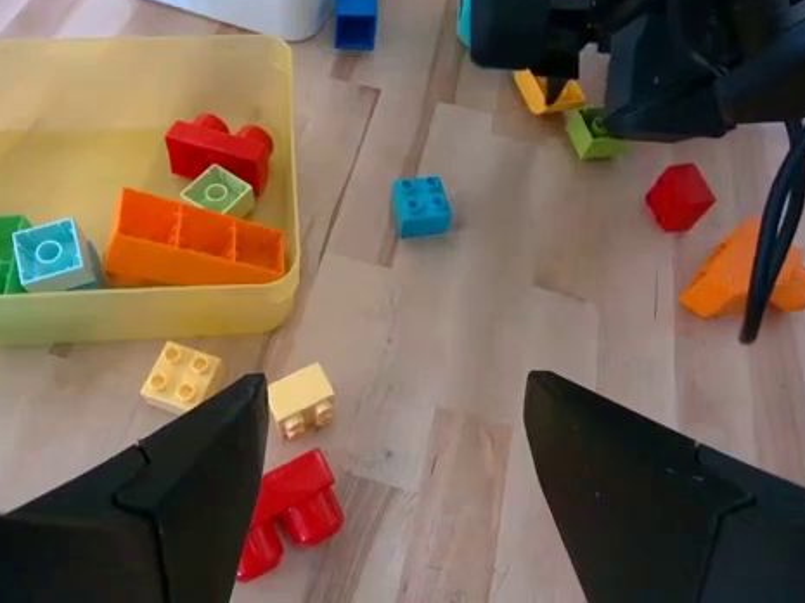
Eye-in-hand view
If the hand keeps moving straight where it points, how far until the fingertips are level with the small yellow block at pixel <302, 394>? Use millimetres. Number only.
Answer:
150
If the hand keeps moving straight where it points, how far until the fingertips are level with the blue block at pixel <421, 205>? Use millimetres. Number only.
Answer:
257
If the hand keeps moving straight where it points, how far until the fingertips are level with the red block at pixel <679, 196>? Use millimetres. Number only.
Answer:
263
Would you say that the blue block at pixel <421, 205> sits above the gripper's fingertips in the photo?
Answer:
Yes.
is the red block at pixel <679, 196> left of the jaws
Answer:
No.
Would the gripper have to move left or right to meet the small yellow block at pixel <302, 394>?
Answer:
left
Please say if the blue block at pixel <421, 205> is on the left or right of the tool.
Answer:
right
